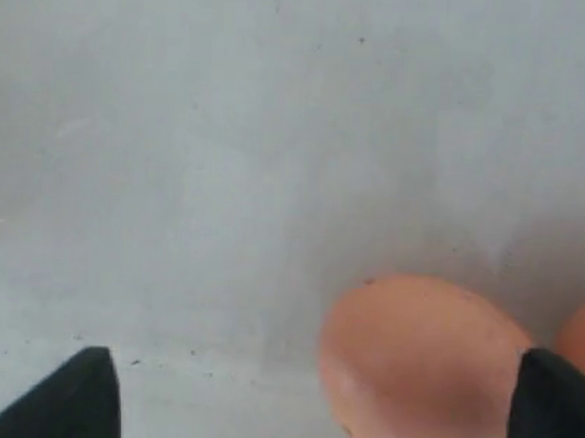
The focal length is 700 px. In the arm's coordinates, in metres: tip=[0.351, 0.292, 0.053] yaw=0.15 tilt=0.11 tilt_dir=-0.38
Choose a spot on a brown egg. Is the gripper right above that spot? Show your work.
Brown egg: at (419, 354)
Going straight down, the gripper lands at: (299, 260)
Gap right in the image ≈ 0.021 m
Gap up in the image ≈ -0.002 m
Image right, in the arm's axes = (cos(yaw), sin(yaw)) = (cos(0.15), sin(0.15)) = (0.989, 0.149)
Image up, in the arm's axes = (-sin(yaw), cos(yaw)) = (-0.149, 0.989)
Move = gap right * image right + gap up * image up = 0.021 * (0.989, 0.149) + (-0.002) * (-0.149, 0.989) = (0.021, 0.001) m
Goal = tip + move = (0.351, 0.292) + (0.021, 0.001) = (0.372, 0.293) m
Distance to move = sqrt(0.021^2 + 0.001^2) = 0.021 m
Lined up (within 0.02 m)? 0.021 >= 0.02, so no
